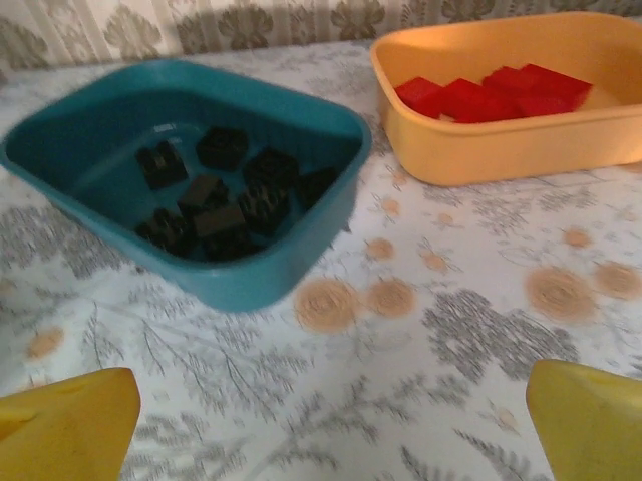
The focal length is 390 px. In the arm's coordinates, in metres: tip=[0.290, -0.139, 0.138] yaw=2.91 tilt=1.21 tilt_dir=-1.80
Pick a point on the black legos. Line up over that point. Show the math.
Black legos: at (216, 205)
Going straight down, the gripper lands: below the picture
Error right in the picture ~ -0.079 m
Error up in the picture ~ 0.166 m
Picture right, in the arm's axes = (cos(yaw), sin(yaw)) = (cos(2.91), sin(2.91)) = (-0.973, 0.230)
Picture up, in the arm's axes = (-sin(yaw), cos(yaw)) = (-0.230, -0.973)
Move = error right * picture right + error up * picture up = -0.079 * (-0.973, 0.230) + 0.166 * (-0.230, -0.973) = (0.039, -0.180) m
New position = tip + move = (0.290, -0.139) + (0.039, -0.180) = (0.329, -0.319) m
Distance to move = sqrt(0.039**2 + (-0.180)**2) = 0.184 m
Lined up already (within 0.02 m)? 0.184 >= 0.02, so no
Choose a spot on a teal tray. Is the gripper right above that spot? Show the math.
Teal tray: at (302, 260)
Going straight down, the gripper lands: below the picture
Error right in the picture ~ -0.017 m
Error up in the picture ~ 0.111 m
Picture right, in the arm's axes = (cos(yaw), sin(yaw)) = (cos(2.91), sin(2.91)) = (-0.973, 0.230)
Picture up, in the arm's axes = (-sin(yaw), cos(yaw)) = (-0.230, -0.973)
Move = error right * picture right + error up * picture up = -0.017 * (-0.973, 0.230) + 0.111 * (-0.230, -0.973) = (-0.009, -0.112) m
New position = tip + move = (0.290, -0.139) + (-0.009, -0.112) = (0.281, -0.251) m
Distance to move = sqrt((-0.009)**2 + (-0.112)**2) = 0.112 m
Lined up (within 0.02 m)? 0.112 >= 0.02, so no
